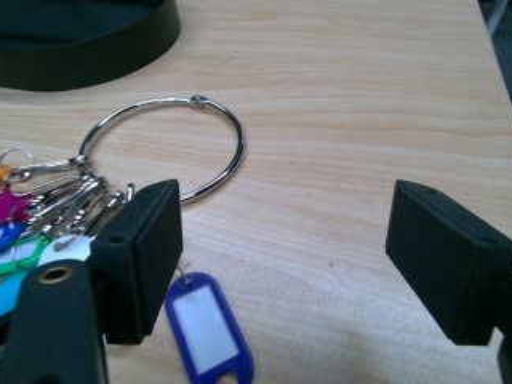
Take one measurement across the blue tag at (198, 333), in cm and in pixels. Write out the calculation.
Physical span ≈ 2.2 cm
Opposite edges: (176, 342), (236, 321)
Span in the image = √((236 - 176)² + (342 - 321)²) = 64 px
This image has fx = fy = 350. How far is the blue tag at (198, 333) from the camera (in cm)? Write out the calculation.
Depth = focal length · physical span / span in the image = 350 · 2.2 / 64 = 12.0 cm
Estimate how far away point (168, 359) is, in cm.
11.8
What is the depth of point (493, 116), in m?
0.192
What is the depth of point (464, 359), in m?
0.113
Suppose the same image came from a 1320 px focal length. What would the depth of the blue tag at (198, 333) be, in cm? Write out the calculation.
Depth = focal length · physical span / span in the image = 1320 · 2.2 / 64 = 45.4 cm
